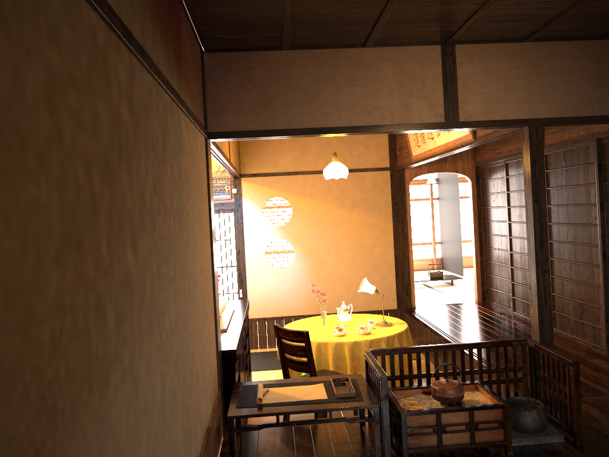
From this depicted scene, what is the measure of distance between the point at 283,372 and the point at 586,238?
10.4 ft

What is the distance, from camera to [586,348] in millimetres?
5118

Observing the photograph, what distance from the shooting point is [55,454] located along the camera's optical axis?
3.12 feet

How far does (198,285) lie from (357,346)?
243cm

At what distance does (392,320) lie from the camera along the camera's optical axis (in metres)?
5.69

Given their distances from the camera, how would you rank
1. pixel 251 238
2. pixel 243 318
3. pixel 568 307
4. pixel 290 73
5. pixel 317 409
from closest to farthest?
pixel 317 409 < pixel 290 73 < pixel 243 318 < pixel 568 307 < pixel 251 238

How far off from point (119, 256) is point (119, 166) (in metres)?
0.25

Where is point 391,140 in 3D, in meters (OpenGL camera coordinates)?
(1.26, 1.05, -7.61)

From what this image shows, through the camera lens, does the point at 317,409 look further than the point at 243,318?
No

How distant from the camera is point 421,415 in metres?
3.05

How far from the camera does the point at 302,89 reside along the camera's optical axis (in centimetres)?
364

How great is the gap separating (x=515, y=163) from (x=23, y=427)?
6485 mm

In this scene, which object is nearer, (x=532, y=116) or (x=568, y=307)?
(x=532, y=116)

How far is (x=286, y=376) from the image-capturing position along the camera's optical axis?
457 cm

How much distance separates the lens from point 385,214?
7613 millimetres

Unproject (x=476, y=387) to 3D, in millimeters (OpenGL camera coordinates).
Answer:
(1120, -1134, -3429)

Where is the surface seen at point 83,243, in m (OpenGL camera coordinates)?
(-0.48, -0.07, -1.15)

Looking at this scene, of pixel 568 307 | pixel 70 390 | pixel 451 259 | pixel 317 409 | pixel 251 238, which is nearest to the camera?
pixel 70 390

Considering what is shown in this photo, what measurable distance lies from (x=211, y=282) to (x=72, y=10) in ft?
8.07

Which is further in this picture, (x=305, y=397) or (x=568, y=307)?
(x=568, y=307)

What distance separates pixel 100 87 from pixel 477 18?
102 inches

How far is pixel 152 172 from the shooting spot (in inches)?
73.6

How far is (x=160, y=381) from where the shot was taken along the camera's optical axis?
1.82 m
